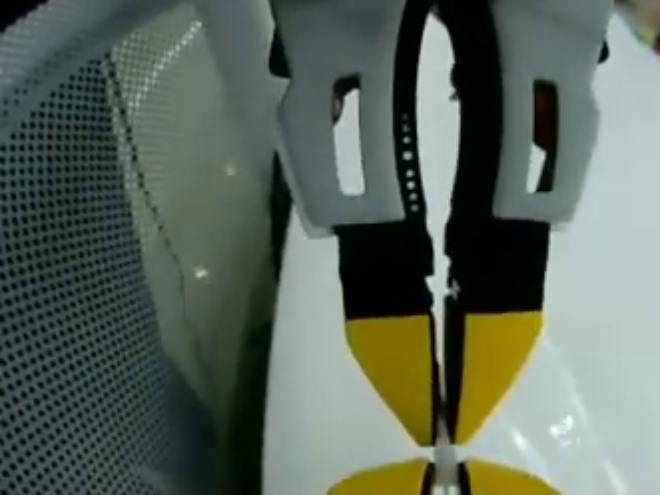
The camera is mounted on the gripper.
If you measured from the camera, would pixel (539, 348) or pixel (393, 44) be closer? pixel (393, 44)
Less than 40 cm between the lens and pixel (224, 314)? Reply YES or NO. YES
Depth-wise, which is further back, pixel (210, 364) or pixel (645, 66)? pixel (645, 66)
